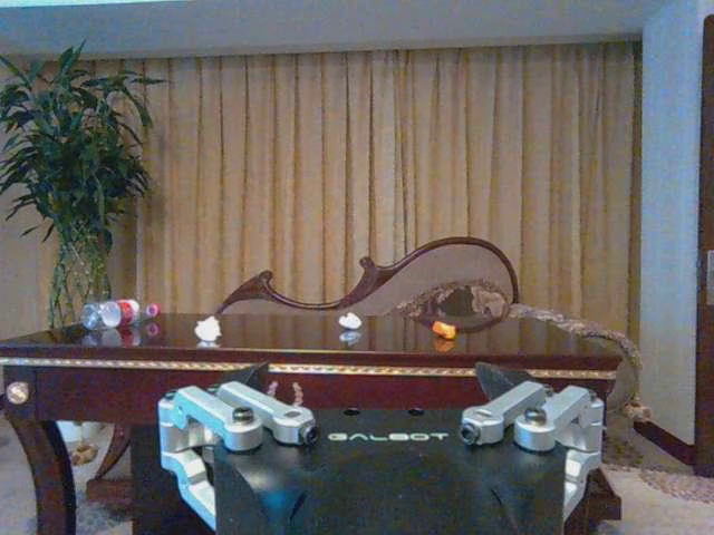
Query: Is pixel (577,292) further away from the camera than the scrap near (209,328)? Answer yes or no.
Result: Yes
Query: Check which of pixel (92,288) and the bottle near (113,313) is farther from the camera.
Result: Pixel (92,288)
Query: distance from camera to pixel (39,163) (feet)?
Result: 7 feet
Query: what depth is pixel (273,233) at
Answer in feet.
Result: 10 feet
